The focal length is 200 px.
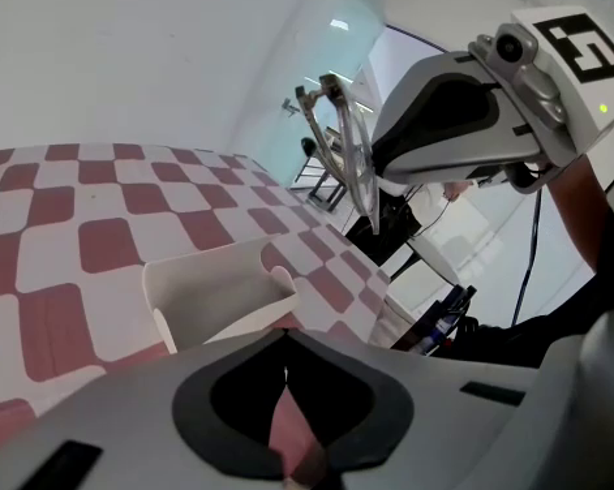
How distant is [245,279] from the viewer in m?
0.241

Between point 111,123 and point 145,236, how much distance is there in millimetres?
884

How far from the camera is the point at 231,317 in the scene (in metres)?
0.198

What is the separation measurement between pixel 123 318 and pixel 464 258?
101.32 inches

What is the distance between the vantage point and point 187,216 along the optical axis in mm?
266

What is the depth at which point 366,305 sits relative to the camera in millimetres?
357

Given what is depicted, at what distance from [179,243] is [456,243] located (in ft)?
8.101

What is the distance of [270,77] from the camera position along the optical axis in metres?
1.016

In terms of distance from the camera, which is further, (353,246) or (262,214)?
(353,246)

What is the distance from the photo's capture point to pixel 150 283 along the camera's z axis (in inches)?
5.74

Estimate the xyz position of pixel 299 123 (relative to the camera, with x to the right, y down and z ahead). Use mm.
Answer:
(-50, -1082, 1563)

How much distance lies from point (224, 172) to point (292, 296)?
0.367 metres

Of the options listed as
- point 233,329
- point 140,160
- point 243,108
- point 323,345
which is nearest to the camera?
point 323,345

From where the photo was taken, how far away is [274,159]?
1.676m

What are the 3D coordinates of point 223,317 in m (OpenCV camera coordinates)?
(-0.087, 0.078, 0.191)

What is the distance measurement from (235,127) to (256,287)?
1278 millimetres

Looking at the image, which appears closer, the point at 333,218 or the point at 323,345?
the point at 323,345

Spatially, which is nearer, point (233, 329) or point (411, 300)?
point (233, 329)

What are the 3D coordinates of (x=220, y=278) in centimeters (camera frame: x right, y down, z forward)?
(-9.3, 3.8, 20.2)

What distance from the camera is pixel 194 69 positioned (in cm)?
65.1

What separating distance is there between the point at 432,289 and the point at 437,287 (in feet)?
0.201

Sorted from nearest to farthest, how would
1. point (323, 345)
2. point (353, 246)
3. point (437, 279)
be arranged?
point (323, 345)
point (353, 246)
point (437, 279)

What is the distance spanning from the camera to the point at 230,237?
0.948ft
